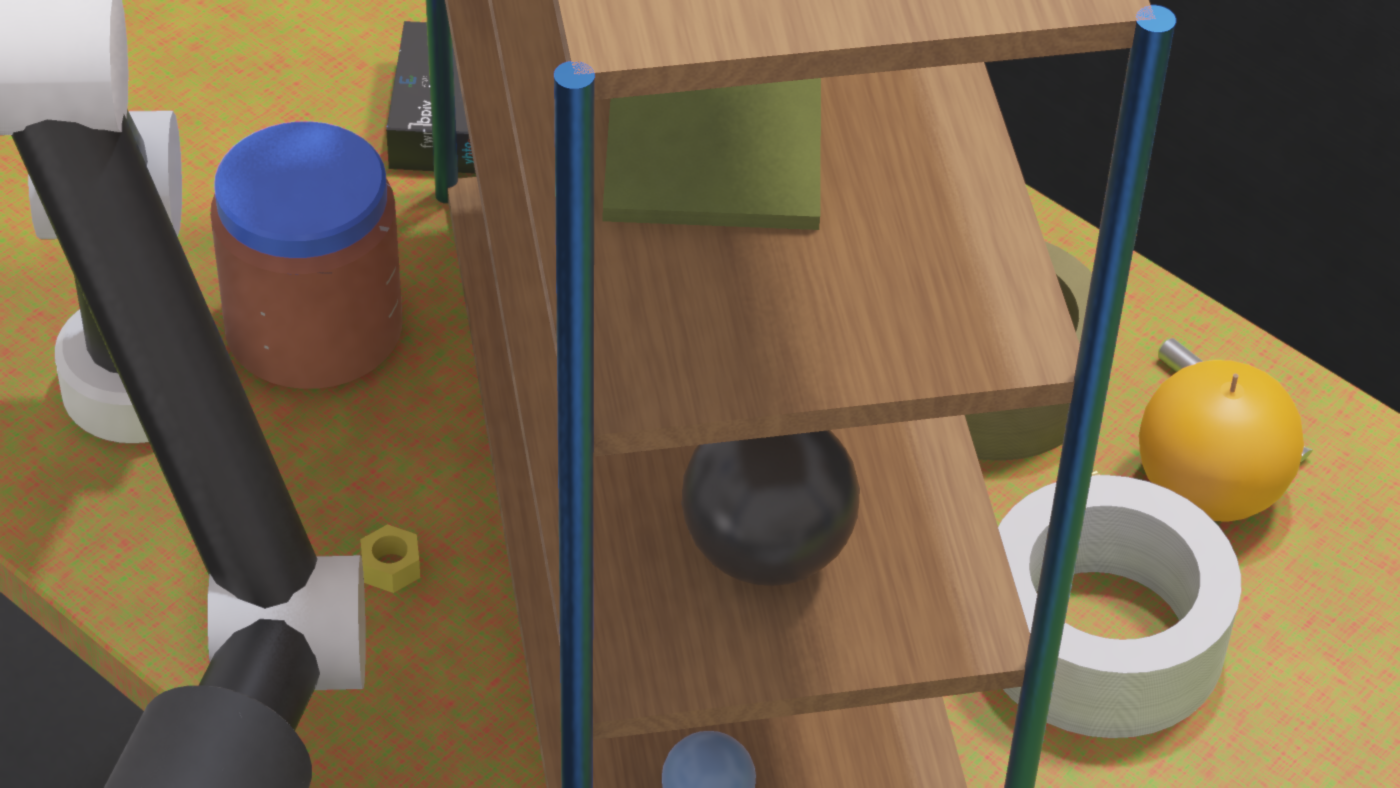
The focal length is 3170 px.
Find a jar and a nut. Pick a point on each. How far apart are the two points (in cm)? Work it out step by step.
Jar: pixel (307, 255), depth ≈ 145.5 cm
Nut: pixel (387, 545), depth ≈ 145.4 cm
Gap in the image plane ≈ 13.8 cm
Depth gap = 145.5 - 145.4 = 0.1 cm
Straight-line distance = sqrt(gap in the image plane^2 + depth gap^2) = sqrt(13.8^2 + 0.1^2) = 13.8 cm
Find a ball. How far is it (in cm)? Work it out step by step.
Position in the image: (771, 505)
Edge pixels: (685, 520), (858, 501)
Size in pixels = sqrt((858 - 685)^2 + (520 - 501)^2) = 174 px
Physical size ≈ 6.6 cm
Depth = focal length * physical size / size in pixels = 3170 * 6.6 / 174 = 120.2 cm
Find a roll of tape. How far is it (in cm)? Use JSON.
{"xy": [1151, 556], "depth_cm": 144.3}
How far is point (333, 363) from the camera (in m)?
1.508
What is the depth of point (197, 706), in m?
1.231
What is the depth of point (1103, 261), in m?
1.036
